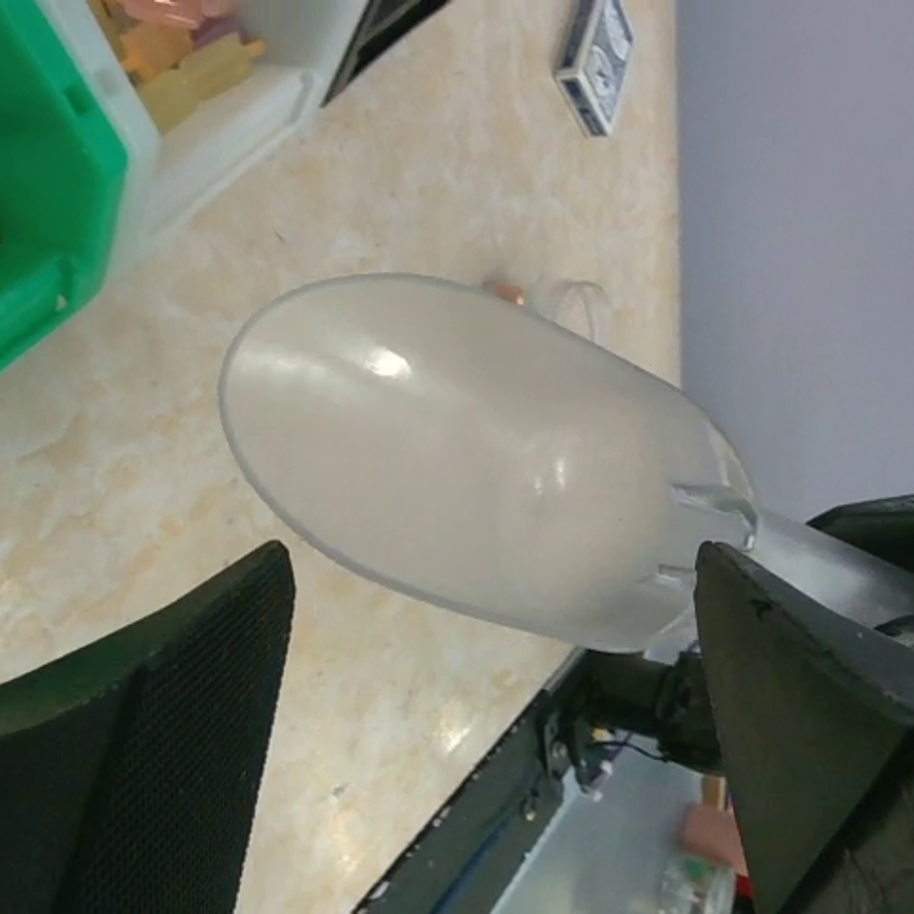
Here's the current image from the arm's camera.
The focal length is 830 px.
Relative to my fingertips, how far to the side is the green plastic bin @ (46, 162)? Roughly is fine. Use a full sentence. Seen from the wrist camera, the green plastic bin @ (46, 162) is offset from the fingertips by 11 centimetres left.
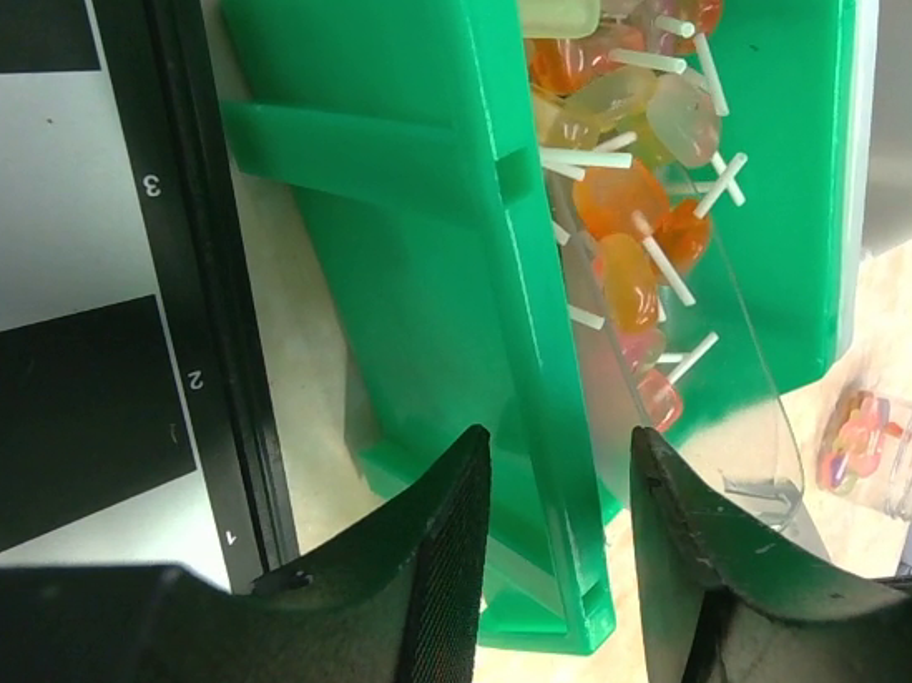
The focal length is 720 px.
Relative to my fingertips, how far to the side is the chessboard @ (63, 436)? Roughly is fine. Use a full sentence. Seen from the wrist camera, the chessboard @ (63, 436) is offset from the fingertips by 8 centimetres left.
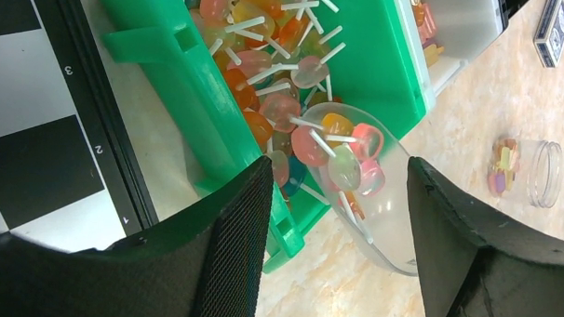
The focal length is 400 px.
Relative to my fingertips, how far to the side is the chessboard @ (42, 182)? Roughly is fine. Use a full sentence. Seen from the wrist camera, the chessboard @ (42, 182) is offset from the fingertips by 12 centimetres left.
